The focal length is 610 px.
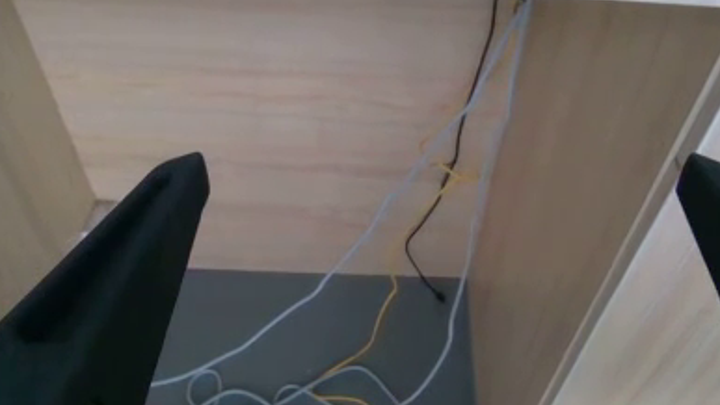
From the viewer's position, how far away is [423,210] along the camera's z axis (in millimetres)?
1231

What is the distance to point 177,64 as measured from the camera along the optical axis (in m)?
1.02

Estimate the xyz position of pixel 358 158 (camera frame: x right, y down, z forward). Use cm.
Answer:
(0.0, -7.9, 114.2)

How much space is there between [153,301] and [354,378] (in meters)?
1.17

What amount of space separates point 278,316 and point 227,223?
21.8 centimetres

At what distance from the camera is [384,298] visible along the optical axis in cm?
134.9

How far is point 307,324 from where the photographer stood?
131.9cm

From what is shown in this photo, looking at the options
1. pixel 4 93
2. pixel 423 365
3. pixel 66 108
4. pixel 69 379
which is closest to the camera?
pixel 69 379

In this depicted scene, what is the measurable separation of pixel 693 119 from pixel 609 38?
185 millimetres

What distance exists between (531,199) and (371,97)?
337 mm

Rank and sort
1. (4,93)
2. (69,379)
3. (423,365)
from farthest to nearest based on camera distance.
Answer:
(423,365) > (4,93) > (69,379)

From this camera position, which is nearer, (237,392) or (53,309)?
(53,309)

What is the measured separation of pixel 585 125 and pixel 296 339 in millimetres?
832

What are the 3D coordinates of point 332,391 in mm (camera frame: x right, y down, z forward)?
(-50, 361, 1226)

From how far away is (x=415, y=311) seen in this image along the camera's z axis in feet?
4.37

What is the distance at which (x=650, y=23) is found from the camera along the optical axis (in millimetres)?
486

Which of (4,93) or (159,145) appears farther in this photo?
(159,145)

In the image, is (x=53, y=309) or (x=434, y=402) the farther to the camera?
(x=434, y=402)

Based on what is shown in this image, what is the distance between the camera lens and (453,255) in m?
1.32

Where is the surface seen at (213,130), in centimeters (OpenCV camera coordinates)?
(-25.3, -12.5, 112.3)

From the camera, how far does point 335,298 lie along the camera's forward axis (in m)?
1.35

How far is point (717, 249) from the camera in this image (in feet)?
0.39

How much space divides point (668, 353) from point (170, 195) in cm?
62.6
